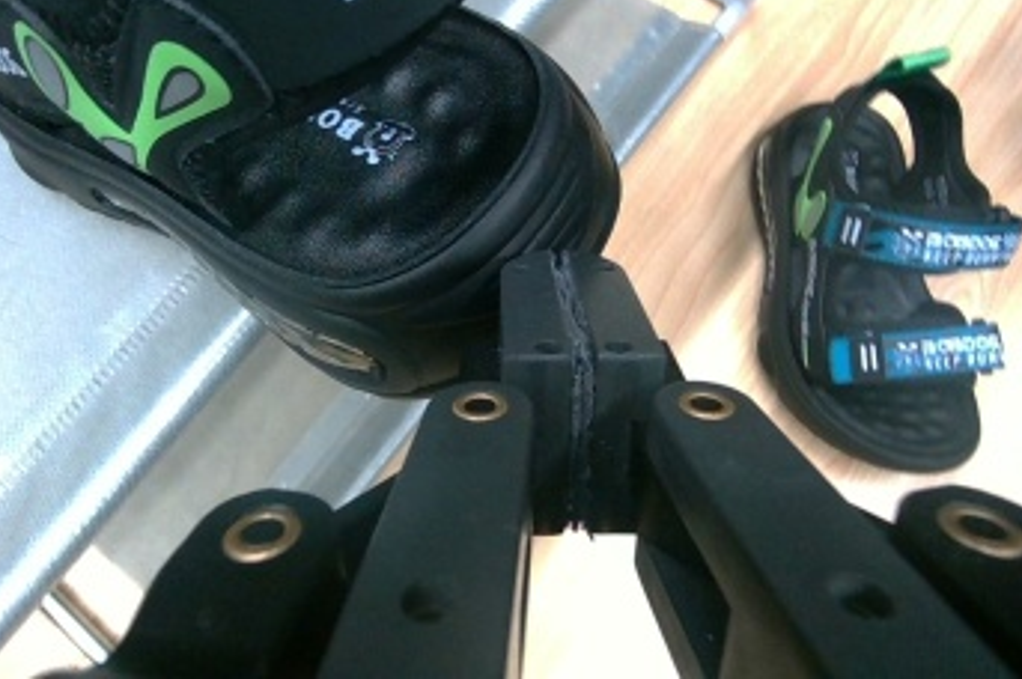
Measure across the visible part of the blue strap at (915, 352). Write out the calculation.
Real size ≈ 2.0 cm
Opposite edges: (913, 331), (918, 379)
Size in the image = √((918 - 913)² + (379 - 331)²) = 48 px
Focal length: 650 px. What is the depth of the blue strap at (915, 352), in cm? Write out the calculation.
Depth = focal length × real size / size in the image = 650 × 2.0 / 48 = 27.1 cm
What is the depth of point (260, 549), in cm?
5.9
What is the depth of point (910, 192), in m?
0.303
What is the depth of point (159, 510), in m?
0.318
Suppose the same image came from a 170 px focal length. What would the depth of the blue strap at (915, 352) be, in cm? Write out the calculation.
Depth = focal length × real size / size in the image = 170 × 2.0 / 48 = 7.1 cm
